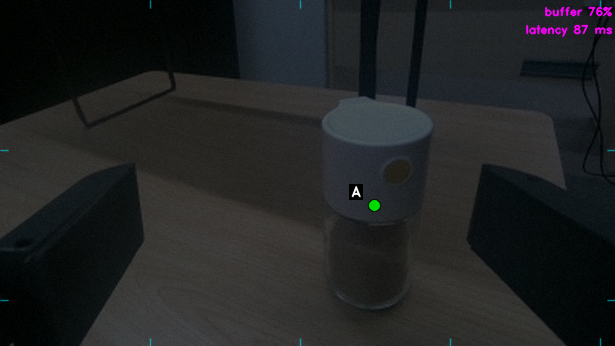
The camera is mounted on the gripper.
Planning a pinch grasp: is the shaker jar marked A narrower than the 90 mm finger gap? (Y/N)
Y
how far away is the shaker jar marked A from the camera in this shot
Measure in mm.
roughly 228 mm
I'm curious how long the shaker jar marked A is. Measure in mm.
roughly 167 mm
